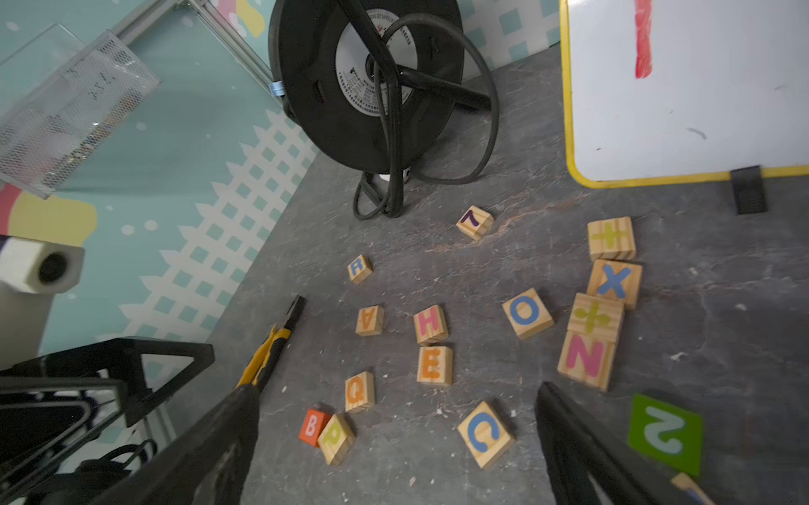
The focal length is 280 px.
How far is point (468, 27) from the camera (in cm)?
49.4
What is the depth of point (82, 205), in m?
0.54
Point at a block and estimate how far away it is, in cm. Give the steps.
Location: (481, 430)
Edges: (468, 448), (502, 423)
Span in the image = sqrt((502 - 468)**2 + (448 - 423)**2) = 42 px
Actual span ~ 3.2 cm
Distance = focal length * actual span / span in the image = 280 * 3.2 / 42 = 21.3 cm
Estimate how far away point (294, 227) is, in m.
0.65
